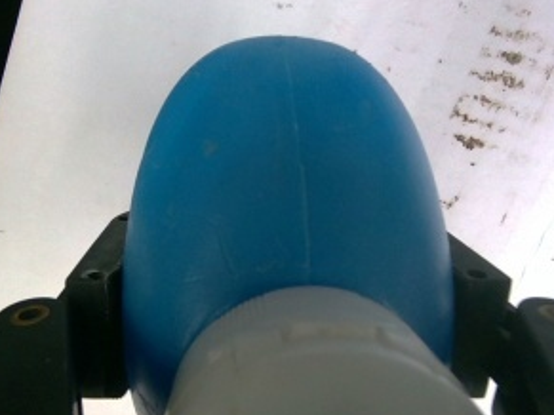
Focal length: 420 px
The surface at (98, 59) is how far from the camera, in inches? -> Around 7.9 inches.
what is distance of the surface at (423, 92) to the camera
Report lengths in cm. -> 22.2 centimetres.
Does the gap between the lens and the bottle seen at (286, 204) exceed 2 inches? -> yes
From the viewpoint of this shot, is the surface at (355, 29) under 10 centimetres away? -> no
